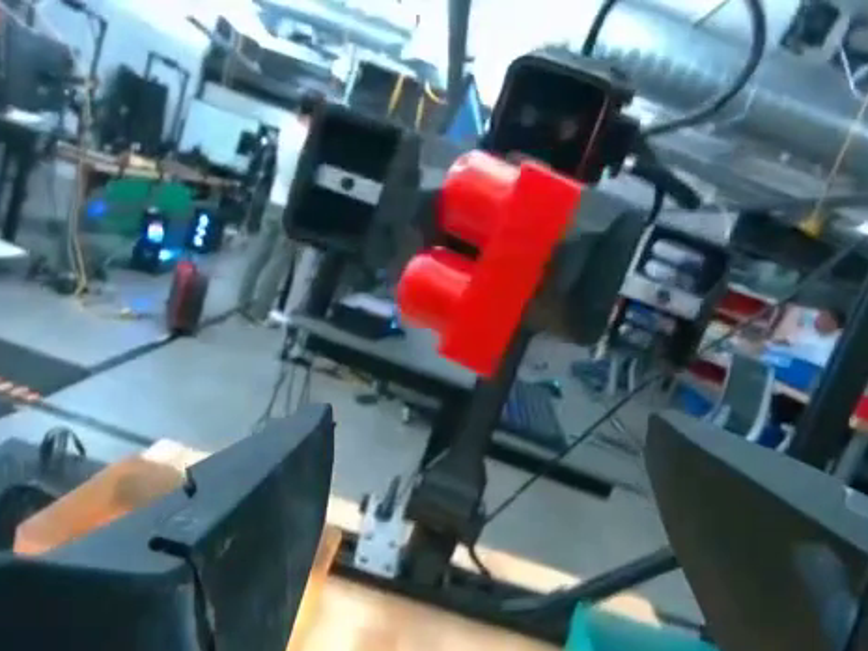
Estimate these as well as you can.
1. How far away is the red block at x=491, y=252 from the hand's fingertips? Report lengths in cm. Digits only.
8.1
